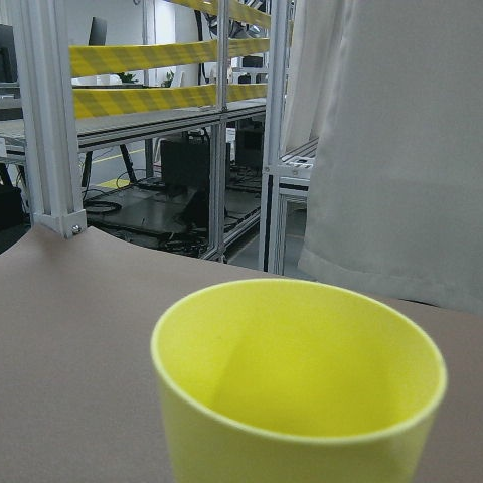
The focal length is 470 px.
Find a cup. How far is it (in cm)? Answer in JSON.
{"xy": [300, 404], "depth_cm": 16.9}
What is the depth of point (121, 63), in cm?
147.7
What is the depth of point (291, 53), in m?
1.063
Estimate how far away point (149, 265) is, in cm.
39.2
